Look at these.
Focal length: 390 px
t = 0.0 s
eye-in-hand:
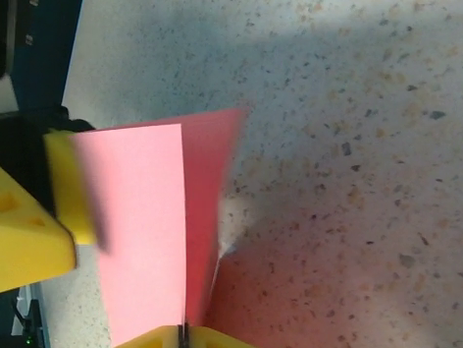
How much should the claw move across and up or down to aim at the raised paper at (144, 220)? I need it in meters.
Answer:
left by 0.014m, up by 0.009m
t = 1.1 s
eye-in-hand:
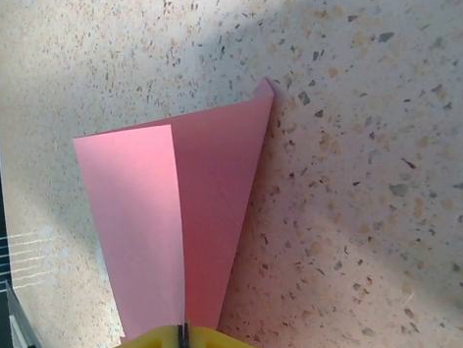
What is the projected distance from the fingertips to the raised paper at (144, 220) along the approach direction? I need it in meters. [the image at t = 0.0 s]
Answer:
0.047m
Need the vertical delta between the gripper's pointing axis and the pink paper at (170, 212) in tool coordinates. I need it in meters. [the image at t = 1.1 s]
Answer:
up by 0.015m
